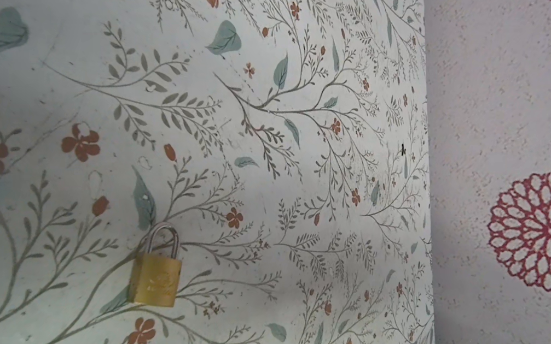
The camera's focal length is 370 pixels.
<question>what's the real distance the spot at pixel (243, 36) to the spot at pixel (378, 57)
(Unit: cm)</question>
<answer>approximately 24.6 centimetres</answer>
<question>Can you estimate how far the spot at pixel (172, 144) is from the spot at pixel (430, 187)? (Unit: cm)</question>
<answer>approximately 54.6 centimetres</answer>
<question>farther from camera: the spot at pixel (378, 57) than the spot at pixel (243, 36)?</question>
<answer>yes</answer>
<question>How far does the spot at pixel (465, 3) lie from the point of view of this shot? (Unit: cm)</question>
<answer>approximately 63.2 centimetres</answer>
